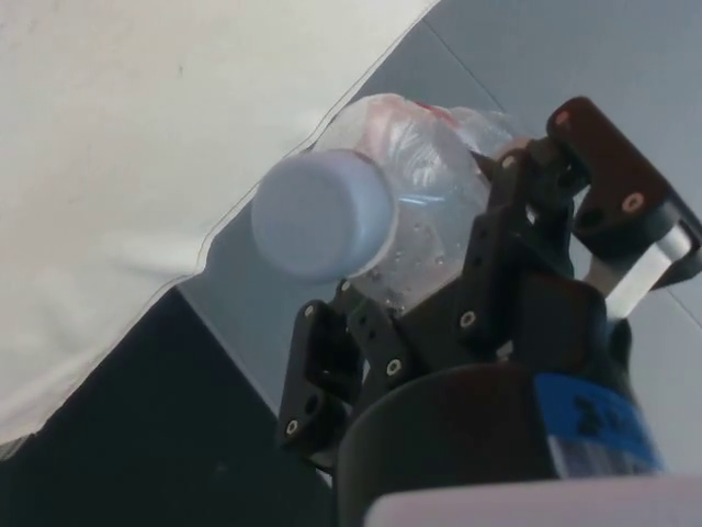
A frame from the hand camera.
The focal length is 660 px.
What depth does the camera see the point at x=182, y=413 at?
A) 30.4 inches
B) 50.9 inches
B
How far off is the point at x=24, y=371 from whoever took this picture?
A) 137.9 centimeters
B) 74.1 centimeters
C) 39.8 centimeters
B
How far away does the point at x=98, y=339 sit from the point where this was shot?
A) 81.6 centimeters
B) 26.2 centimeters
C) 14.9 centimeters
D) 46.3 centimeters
A
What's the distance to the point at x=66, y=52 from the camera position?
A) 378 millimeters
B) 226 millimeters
A
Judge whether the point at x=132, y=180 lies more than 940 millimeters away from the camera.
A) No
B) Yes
A
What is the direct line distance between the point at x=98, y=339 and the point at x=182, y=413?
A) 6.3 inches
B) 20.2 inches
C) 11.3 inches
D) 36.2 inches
B
